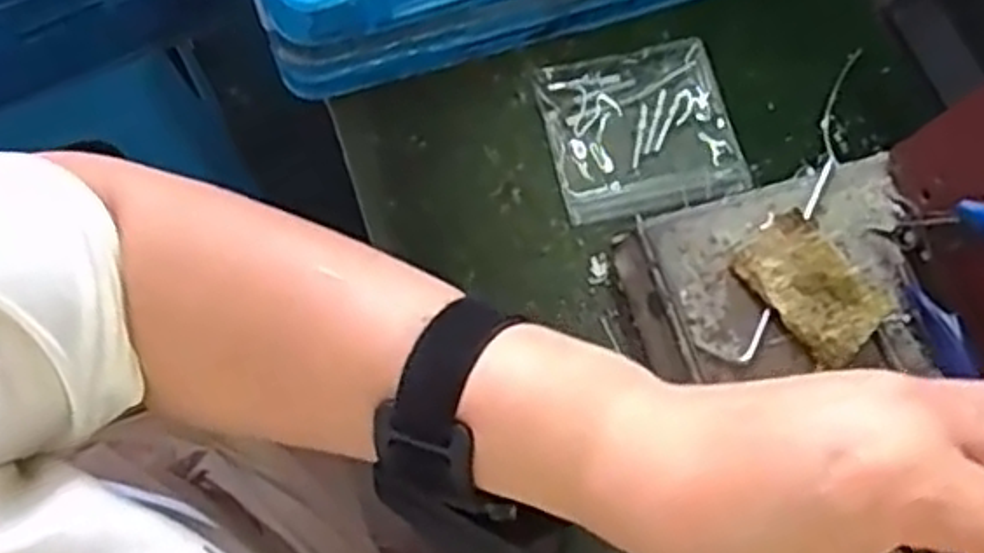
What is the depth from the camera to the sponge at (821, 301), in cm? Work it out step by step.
Edge pixels: (758, 227), (866, 348)
Physical span across the line of sight ≈ 5.7 cm
Apparent span = √((866 - 758)² + (348 - 227)²) = 162 px
Focal length ≈ 980 px
Depth = focal length × physical span / apparent span = 980 × 5.7 / 162 = 34.5 cm
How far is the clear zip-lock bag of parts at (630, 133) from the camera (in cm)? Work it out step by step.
Edge pixels: (550, 155), (726, 109)
Physical span across the line of sight ≈ 7.8 cm
Apparent span = √((726 - 550)² + (155 - 109)²) = 182 px
Depth = focal length × physical span / apparent span = 980 × 7.8 / 182 = 42.0 cm
